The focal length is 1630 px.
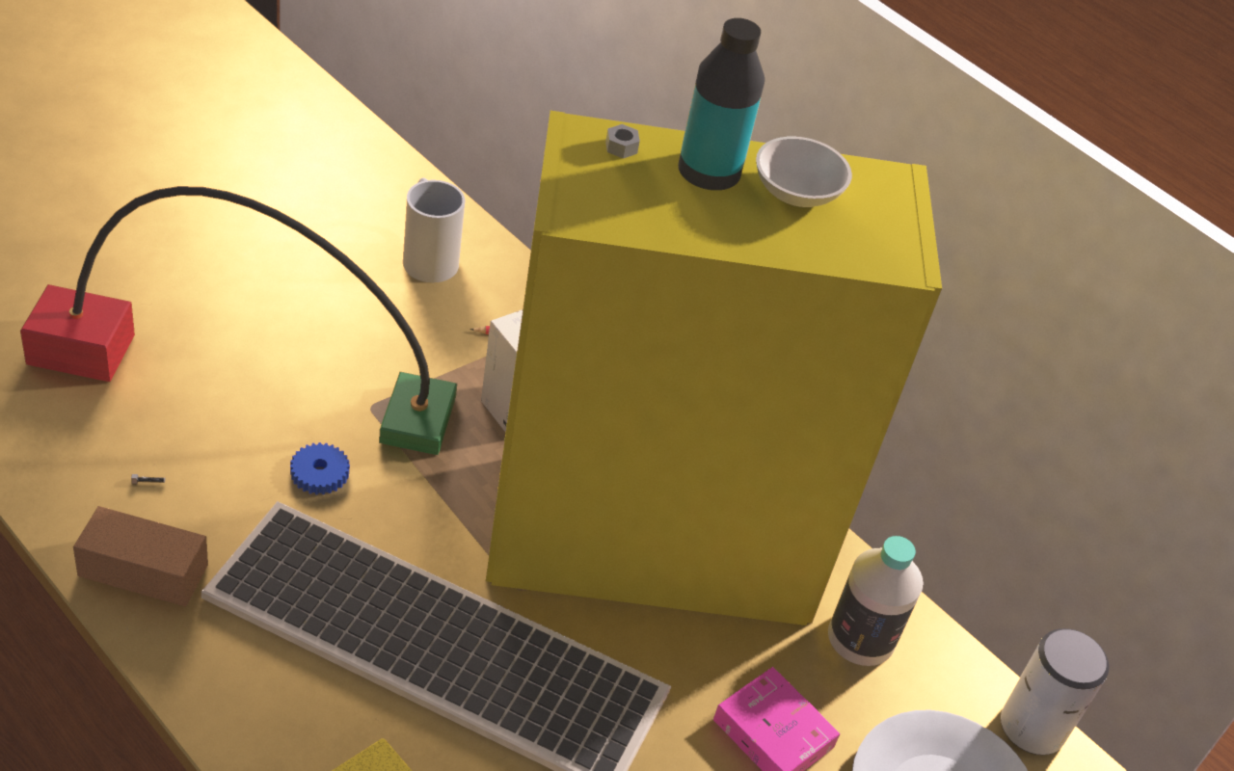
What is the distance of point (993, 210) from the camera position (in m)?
1.86

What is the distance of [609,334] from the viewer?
1.35 meters

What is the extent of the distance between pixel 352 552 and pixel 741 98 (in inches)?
24.02

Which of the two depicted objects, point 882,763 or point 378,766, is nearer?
point 378,766

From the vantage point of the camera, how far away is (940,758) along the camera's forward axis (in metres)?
1.54

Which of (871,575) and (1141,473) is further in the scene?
(1141,473)

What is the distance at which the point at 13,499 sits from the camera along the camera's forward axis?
159.8 centimetres

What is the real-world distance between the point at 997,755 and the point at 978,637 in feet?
2.19

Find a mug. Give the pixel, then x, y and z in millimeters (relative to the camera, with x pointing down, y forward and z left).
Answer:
[433,230], at (-175, 1839, 207)

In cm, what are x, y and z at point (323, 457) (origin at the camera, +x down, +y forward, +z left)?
(7.4, 167.4, 30.2)

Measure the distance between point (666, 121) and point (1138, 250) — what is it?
72.4 cm

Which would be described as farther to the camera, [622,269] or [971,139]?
[971,139]

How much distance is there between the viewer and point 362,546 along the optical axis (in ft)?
5.25

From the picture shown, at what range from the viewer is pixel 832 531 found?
152.2 centimetres

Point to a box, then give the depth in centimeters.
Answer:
[776, 725], 151.1 centimeters

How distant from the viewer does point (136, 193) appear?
1.93 metres

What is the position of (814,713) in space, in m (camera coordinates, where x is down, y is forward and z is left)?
(0.307, 1.526, -0.185)

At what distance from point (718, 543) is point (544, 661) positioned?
19.9cm

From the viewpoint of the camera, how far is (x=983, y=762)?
153.5 cm
